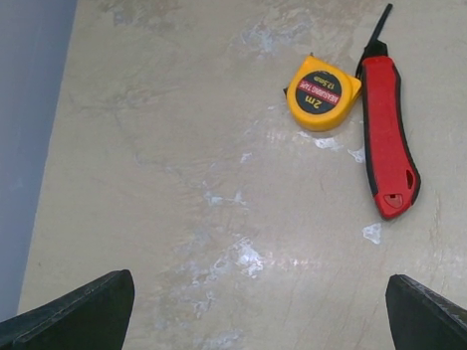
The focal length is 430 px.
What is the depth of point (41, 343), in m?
0.090
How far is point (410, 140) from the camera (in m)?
0.368
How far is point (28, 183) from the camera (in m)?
0.444
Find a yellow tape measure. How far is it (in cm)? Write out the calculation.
Pixel: (323, 89)
Endpoints: (302, 125), (336, 68)
Size in the image = √((336 − 302)² + (125 − 68)²) = 66 px
Physical size ≈ 5.8 cm
Depth = focal length × physical size ÷ size in the image = 430 × 5.8 ÷ 66 = 37.8 cm
